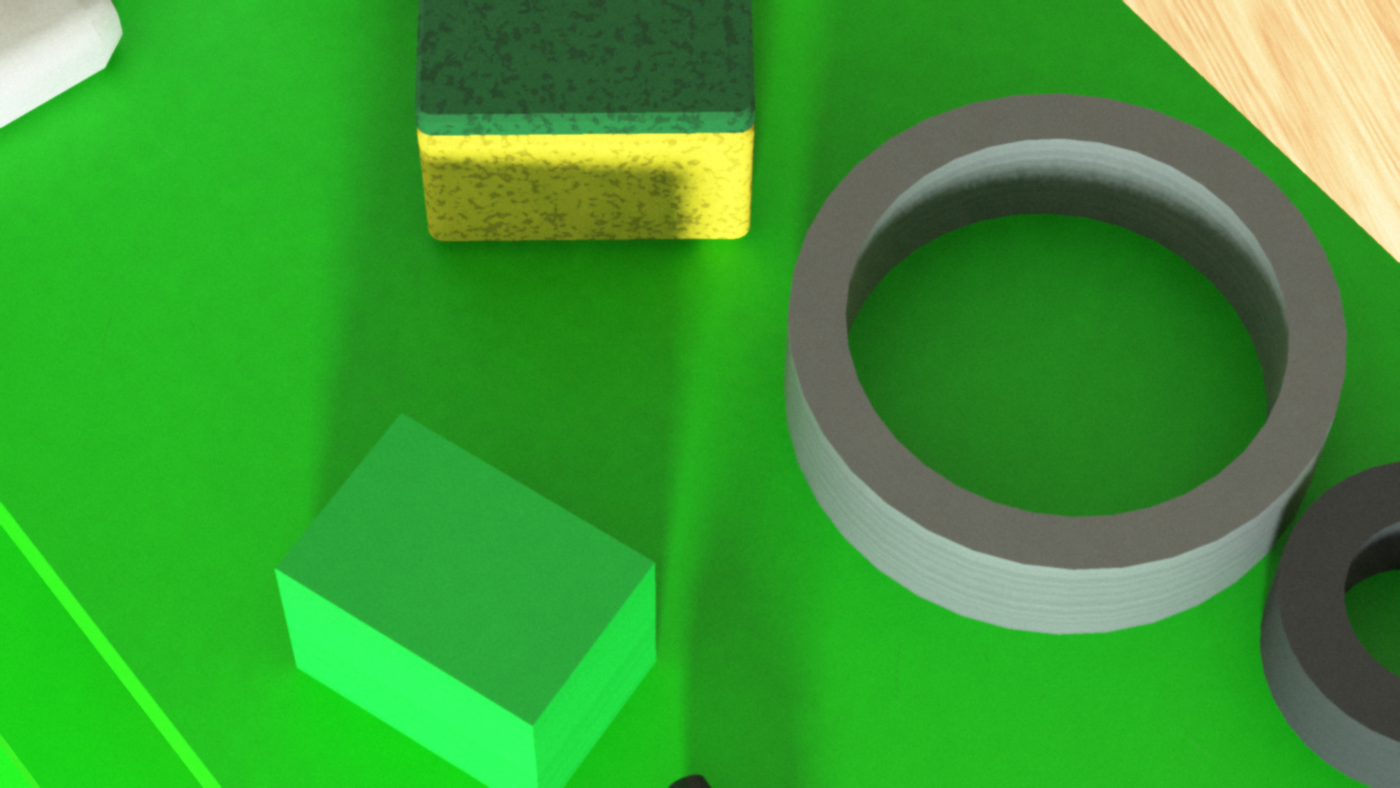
Along the viewing direction, how far away is the block seen at <469, 611>? 521 mm
Between pixel <67, 670> and the block seen at <469, 611>, how far is it? 309 mm
Depth of pixel <453, 104> from the viewer? 565 mm
What's the z-distance of pixel <1029, 634> from the camera? 560 mm
the depth at pixel <769, 164>? 608 mm
How far does the camera sit from pixel <1197, 637>? 560 mm
